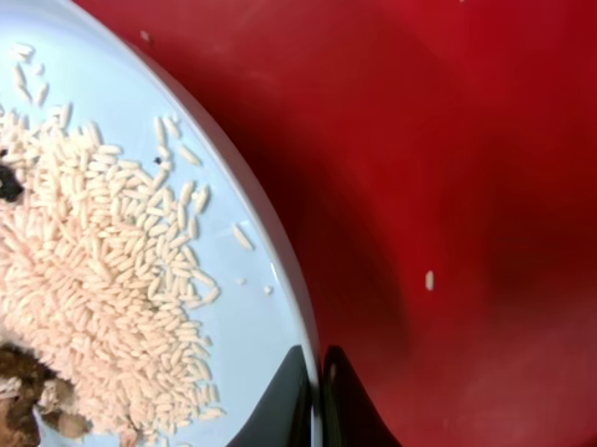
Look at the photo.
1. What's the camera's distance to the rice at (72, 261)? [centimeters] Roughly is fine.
Close to 13 cm.
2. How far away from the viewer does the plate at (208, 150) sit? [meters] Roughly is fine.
About 0.11 m.
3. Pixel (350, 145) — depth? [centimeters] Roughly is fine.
It's roughly 12 cm from the lens.
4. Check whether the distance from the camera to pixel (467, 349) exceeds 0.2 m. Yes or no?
No
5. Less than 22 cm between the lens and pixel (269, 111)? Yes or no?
Yes
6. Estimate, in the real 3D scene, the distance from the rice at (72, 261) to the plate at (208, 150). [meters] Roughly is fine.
Around 0.06 m.
